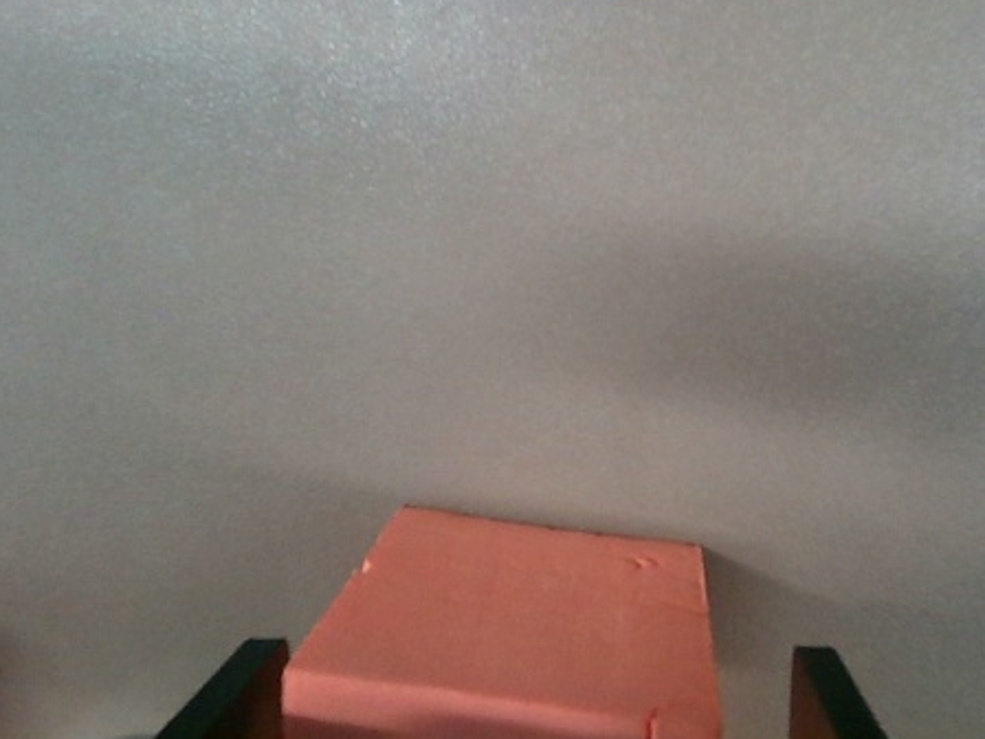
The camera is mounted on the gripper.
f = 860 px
Is the orange block at (513, 713) at a distance of less than 100 mm from the tips of the gripper fingers? Answer yes or no. yes
